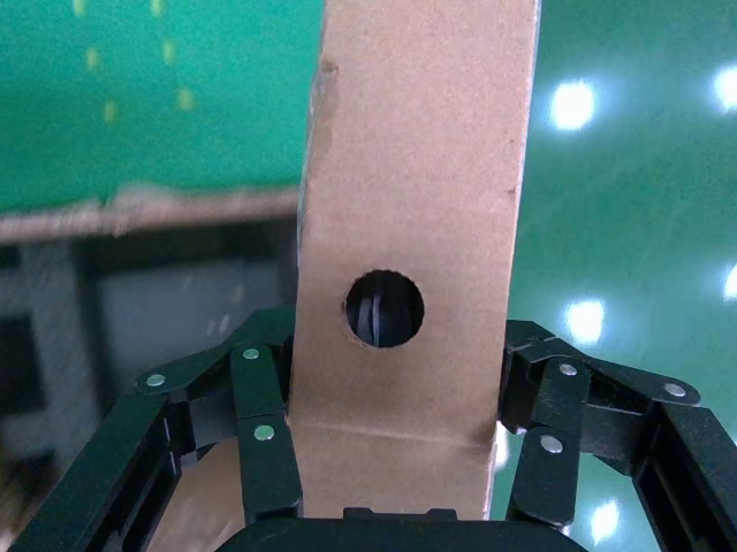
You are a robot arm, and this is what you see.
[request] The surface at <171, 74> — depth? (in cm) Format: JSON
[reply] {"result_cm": 49.4}
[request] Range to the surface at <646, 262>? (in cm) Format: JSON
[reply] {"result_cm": 65.7}
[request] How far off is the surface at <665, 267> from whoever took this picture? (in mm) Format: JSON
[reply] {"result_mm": 667}
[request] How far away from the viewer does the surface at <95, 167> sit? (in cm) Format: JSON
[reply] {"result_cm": 48.1}
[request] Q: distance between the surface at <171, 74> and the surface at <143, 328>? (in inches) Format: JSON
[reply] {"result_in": 11.1}
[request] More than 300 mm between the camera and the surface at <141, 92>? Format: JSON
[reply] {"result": true}
